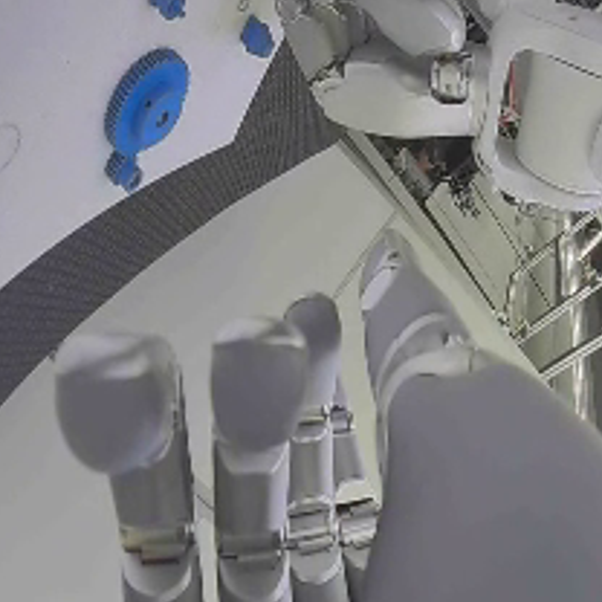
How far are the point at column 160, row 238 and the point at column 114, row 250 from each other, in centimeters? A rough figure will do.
about 9 centimeters
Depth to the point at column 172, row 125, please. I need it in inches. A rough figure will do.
about 11 inches
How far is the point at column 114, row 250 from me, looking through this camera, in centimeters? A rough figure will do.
about 39 centimeters
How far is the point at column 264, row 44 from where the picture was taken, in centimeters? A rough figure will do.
about 30 centimeters
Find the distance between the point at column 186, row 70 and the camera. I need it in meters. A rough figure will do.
about 0.27 meters
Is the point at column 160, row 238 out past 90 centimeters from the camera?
no
